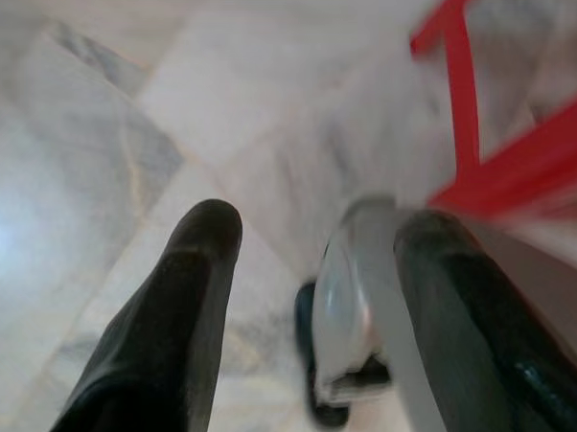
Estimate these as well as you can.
(1) What's the distance to the spot at pixel (54, 54) from the camera position?
(A) 305 mm (B) 1286 mm (C) 626 mm (D) 148 mm
Solution: C
(2) Quick one: depth of the spot at pixel (151, 203)?
(A) 4899 mm (B) 2417 mm (C) 1192 mm (D) 588 mm
Solution: D
(3) is the camera less than 200 mm away from the spot at pixel (302, 178)
(A) Yes (B) No
Solution: B
(4) Measure the straight-line distance from the spot at pixel (296, 95) to the spot at pixel (20, 145).
(A) 737 mm (B) 440 mm
Solution: B
(5) Checking: how far is the spot at pixel (20, 145) from my camera right now?
(A) 604 mm (B) 312 mm (C) 1168 mm
Solution: A
